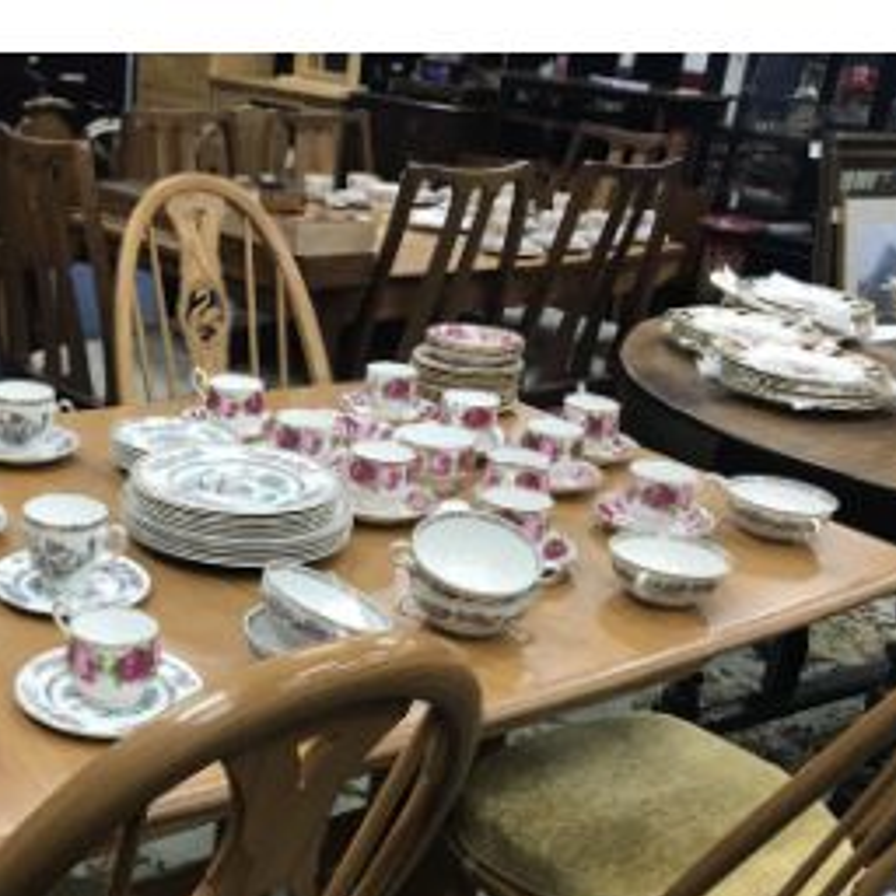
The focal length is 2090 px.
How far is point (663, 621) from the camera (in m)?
1.886
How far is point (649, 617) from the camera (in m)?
1.892
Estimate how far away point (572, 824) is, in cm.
200.6
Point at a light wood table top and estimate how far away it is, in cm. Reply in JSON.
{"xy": [15, 768], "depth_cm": 157.0}
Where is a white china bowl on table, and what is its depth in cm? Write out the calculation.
Pixel: (666, 568)
Endpoints: (610, 558), (726, 575)
Span in the image = √((726 − 610)² + (575 − 558)²) = 117 px
Physical span ≈ 10.7 cm
Distance = focal length × physical span ÷ span in the image = 2090 × 10.7 ÷ 117 = 191.1 cm
